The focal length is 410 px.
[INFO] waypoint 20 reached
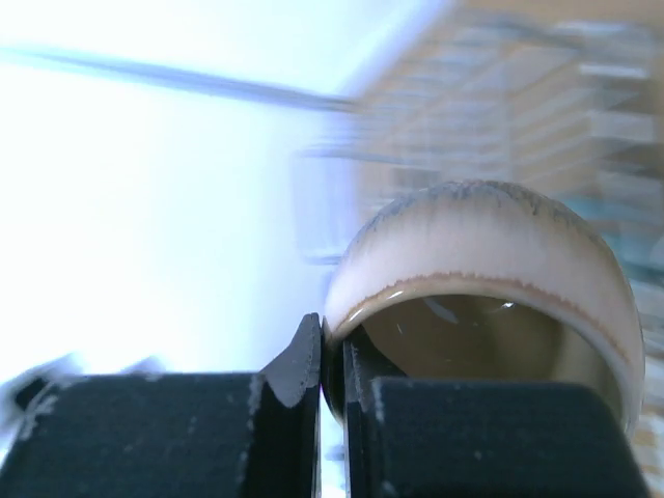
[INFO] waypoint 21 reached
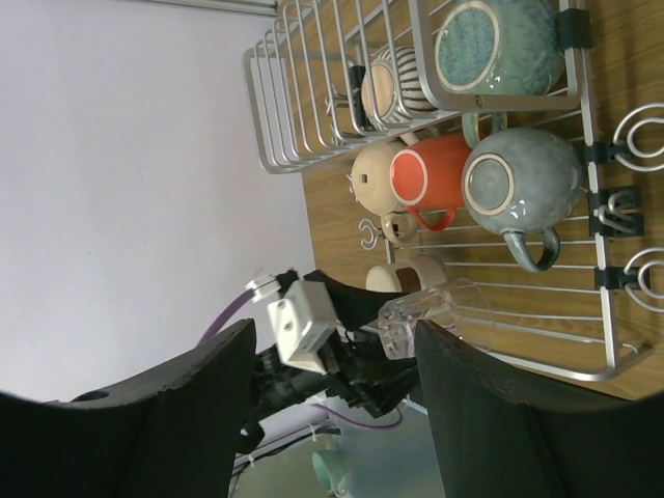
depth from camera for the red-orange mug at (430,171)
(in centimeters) 38.8 centimeters
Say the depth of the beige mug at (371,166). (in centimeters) 48.1 centimeters
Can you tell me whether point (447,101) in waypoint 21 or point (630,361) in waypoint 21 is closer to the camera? point (447,101) in waypoint 21
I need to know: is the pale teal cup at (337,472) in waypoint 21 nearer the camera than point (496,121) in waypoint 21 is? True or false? false
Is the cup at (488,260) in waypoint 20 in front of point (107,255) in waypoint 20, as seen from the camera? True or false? true
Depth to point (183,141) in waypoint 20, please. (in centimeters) 88.2 centimeters
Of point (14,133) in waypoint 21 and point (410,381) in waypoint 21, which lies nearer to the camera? point (410,381) in waypoint 21
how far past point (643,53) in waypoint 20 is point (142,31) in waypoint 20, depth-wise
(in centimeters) 35.7 centimeters
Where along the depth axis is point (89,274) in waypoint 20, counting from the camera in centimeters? 78.6 centimeters
